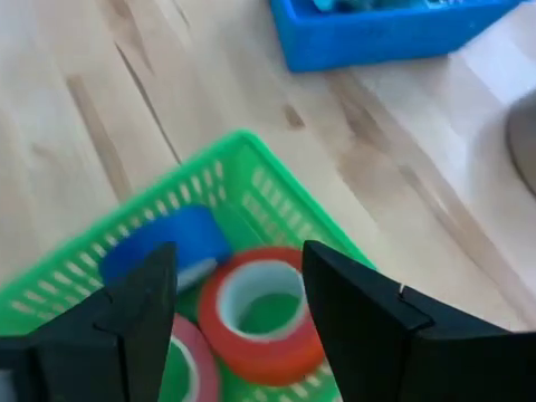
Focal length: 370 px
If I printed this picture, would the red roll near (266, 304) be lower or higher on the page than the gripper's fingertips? lower
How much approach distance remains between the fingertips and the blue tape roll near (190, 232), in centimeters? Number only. 4.7
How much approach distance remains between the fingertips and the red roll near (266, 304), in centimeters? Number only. 6.6
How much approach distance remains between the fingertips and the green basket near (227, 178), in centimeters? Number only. 8.9
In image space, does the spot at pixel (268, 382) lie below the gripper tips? yes
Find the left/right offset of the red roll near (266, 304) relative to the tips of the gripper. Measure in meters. 0.017 to the right
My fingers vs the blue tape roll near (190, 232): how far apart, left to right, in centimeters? 2.1 to the left
